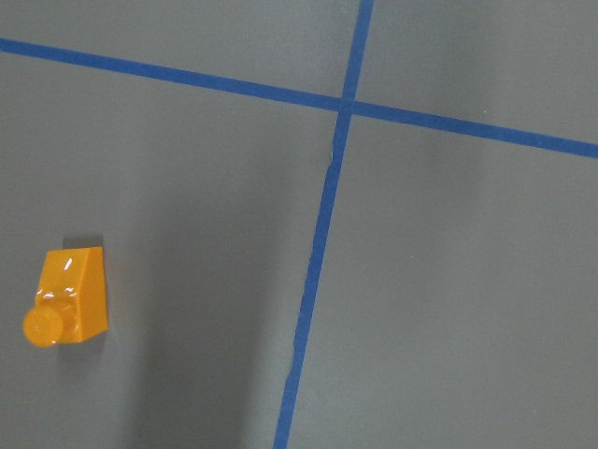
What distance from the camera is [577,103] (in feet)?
1.034

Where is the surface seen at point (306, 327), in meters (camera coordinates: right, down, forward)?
(0.004, 0.078, 0.322)

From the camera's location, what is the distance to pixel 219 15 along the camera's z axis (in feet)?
1.065

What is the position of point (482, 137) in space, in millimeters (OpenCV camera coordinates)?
(134, -63, 317)

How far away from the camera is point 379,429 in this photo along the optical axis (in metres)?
0.321

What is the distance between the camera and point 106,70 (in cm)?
32.8

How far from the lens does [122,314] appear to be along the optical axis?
0.328 m

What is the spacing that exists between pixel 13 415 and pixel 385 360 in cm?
28.8

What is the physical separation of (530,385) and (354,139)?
0.222 m

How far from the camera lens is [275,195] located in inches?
12.72

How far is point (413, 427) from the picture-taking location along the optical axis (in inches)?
12.59

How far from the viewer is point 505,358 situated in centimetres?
31.7

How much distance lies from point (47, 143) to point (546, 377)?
0.412 meters

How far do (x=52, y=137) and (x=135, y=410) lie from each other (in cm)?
21.7

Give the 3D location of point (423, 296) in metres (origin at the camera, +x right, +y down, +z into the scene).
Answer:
(0.091, 0.054, 0.319)

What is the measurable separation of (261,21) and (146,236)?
18.3cm

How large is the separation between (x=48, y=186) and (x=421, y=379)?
12.48 inches

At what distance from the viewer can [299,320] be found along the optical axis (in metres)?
0.323
